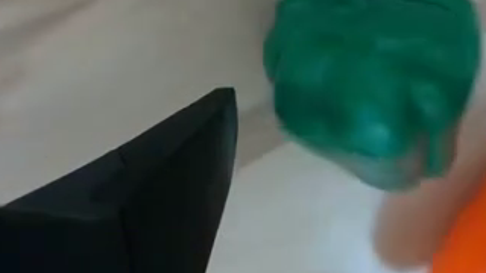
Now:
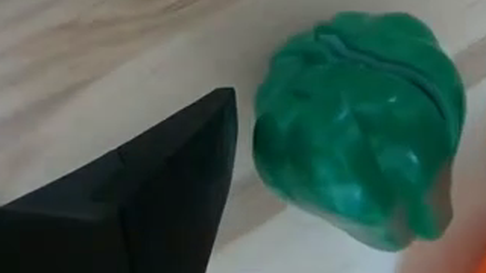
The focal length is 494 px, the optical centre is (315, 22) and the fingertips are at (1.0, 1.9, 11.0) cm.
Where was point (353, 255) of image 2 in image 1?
[345, 196]
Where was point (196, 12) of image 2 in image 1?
out of view
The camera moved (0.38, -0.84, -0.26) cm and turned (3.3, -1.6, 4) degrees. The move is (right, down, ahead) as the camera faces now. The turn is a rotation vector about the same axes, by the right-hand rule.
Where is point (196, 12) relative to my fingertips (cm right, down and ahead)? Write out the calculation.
In image 1: out of view, so can't triangulate
Depth ≈ 12.5 cm
Right of the camera = (x - centre x) · depth / focal length = (196 - 315) · 12.5 / 494 = -3.0 cm
Down from the camera = (y - centre y) · depth / focal length = (12 - 22) · 12.5 / 494 = -0.3 cm
Offset = (right, down, depth) - fingertips = (-3.0, -0.3, 12.5) - (1.0, 1.9, 11.0) = (-4.0, -2.2, 1.5) cm
Between the fingers? no
